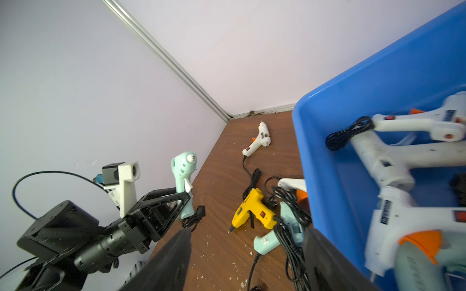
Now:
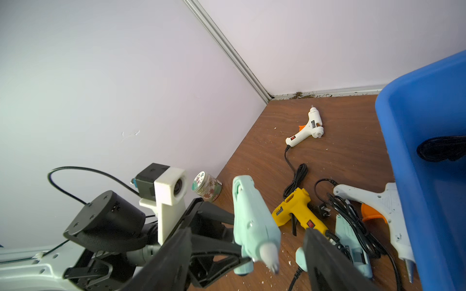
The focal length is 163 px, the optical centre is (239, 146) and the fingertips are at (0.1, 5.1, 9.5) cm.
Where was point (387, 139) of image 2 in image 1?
[298, 137]
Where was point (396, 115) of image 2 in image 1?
[303, 121]
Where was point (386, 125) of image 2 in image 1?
[298, 129]
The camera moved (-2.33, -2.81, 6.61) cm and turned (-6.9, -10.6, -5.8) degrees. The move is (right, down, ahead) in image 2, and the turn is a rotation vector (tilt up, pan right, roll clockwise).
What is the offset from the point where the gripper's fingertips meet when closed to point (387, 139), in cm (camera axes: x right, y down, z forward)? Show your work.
Match in image 1: (298, 137)
Lens distortion: small
With the camera's turn undone = (298, 137) rotated by (6.9, 10.6, 5.8) degrees = (338, 124)
Disparity in x = 338 − 387 = -49 px
Pixels from centre = 338 − 239 = 99 px
Depth = (focal length × move right − pixels from centre × move ahead) ÷ disparity = (163 × (-2.33) − 99 × 6.61) ÷ (-49) = (-379.79 − 654.39) ÷ (-49) = -1034.18 ÷ (-49) = 21.1 cm
Right of the camera = (x − centre x) × depth ÷ focal length = (387 − 239) × 21.1 ÷ 163 = 19.2 cm
Down from the camera = (y − centre y) × depth ÷ focal length = (139 − 146) × 21.1 ÷ 163 = -0.9 cm
Offset = (right, down, depth) − fingertips = (19.2, -0.9, 21.1) − (0.1, 5.1, 9.5) = (19.1, -6.0, 11.6) cm
Would closing now pinch that exact spot? no
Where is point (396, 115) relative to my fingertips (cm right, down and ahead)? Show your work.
Match in image 1: (303, 121)
Lens distortion: small
With the camera's turn undone = (303, 121) rotated by (6.9, 10.6, 5.8) degrees = (347, 106)
Disparity in x = 347 − 396 = -49 px
Pixels from centre = 347 − 239 = 108 px
Depth = (focal length × move right − pixels from centre × move ahead) ÷ disparity = (163 × (-2.33) − 108 × 6.61) ÷ (-49) = (-379.79 − 713.88) ÷ (-49) = -1093.67 ÷ (-49) = 22.3 cm
Right of the camera ≈ 21.4 cm
Down from the camera ≈ -3.9 cm
Offset = (right, down, depth) − fingertips = (21.4, -3.9, 22.3) − (0.1, 5.1, 9.5) = (21.3, -9.0, 12.8) cm
Would closing now pinch that exact spot? no
